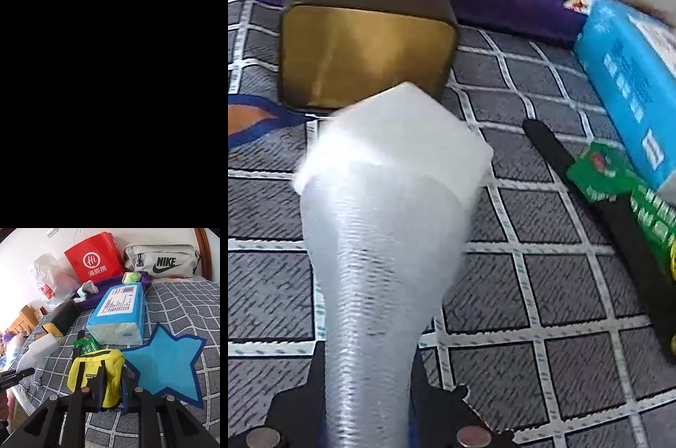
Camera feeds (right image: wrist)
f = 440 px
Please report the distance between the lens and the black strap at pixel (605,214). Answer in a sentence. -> The black strap at pixel (605,214) lies at roughly 21.3 cm from the camera.
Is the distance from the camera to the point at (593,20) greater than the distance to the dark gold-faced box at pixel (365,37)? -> Yep.
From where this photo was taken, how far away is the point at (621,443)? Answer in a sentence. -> Along the camera's viewing axis, the point at (621,443) is 15.5 cm out.
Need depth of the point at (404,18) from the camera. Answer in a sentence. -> The photo places the point at (404,18) at a depth of 17.1 cm.
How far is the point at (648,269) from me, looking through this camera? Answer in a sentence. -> The estimated depth of the point at (648,269) from the camera is 20.5 cm.
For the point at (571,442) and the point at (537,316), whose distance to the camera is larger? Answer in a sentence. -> Of the pair the point at (571,442) and the point at (537,316), the one farther out is the point at (537,316).
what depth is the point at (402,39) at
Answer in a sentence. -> The estimated depth of the point at (402,39) from the camera is 17.9 cm.
